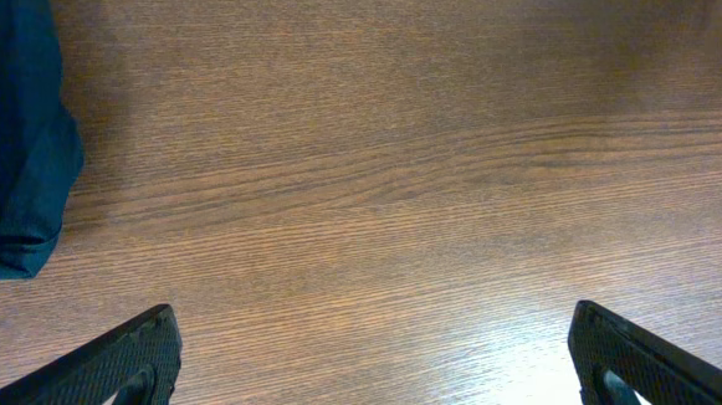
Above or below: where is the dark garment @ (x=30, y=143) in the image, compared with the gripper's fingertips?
above
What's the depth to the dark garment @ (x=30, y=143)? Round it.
8 inches
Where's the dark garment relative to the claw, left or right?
left
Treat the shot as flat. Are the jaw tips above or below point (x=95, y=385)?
above
